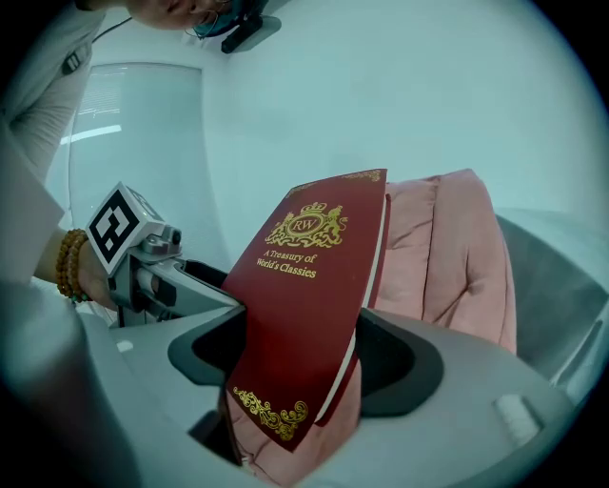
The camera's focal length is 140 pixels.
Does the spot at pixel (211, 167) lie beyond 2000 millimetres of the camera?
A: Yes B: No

B

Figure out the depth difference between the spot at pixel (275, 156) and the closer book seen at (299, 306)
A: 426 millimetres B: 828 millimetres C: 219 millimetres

B

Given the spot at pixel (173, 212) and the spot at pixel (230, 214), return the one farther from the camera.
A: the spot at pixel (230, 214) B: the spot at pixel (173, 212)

A

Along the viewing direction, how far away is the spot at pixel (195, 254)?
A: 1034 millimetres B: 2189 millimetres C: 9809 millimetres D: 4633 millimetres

A

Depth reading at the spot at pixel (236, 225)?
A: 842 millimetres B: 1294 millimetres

B

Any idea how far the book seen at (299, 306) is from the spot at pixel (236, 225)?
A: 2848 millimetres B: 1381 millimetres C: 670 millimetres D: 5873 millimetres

B

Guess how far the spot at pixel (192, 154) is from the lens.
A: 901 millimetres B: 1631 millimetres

A

